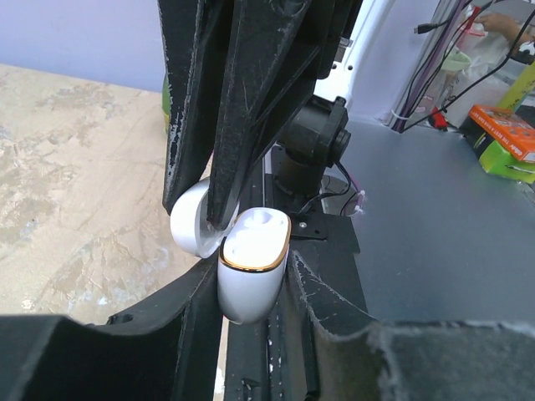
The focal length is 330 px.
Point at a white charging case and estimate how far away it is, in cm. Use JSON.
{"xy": [253, 251], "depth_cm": 11.2}
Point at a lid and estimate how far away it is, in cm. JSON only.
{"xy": [194, 234], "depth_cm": 10.6}
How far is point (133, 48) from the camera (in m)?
0.607
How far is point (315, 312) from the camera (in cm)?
7.8
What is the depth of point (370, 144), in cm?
64.2
